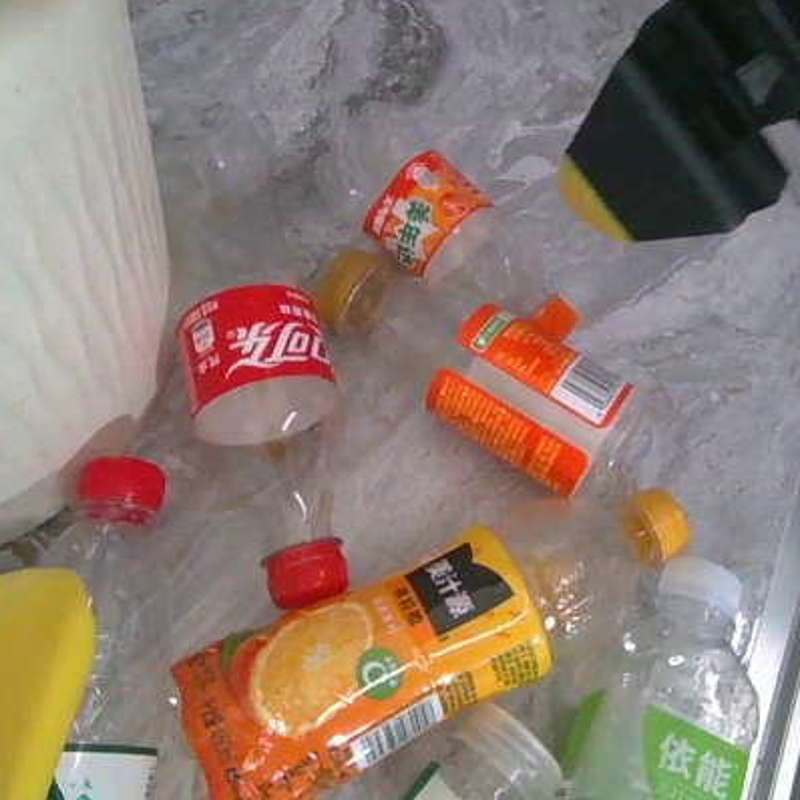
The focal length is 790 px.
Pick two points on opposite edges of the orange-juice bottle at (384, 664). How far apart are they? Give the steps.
Physical size ≈ 19.8 cm
Edges: (196, 749), (688, 530)
Apparent size = √((688 − 196)² + (749 − 530)²) = 539 px
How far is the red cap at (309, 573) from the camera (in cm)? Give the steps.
Physical size ≈ 3.0 cm
Edges: (267, 583), (345, 566)
Apparent size = √((345 − 267)² + (583 − 566)²) = 80 px
Depth = focal length × physical size / apparent size = 790 × 3.0 / 80 = 29.6 cm
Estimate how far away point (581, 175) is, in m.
0.245
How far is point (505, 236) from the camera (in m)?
0.444
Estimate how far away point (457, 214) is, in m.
0.376
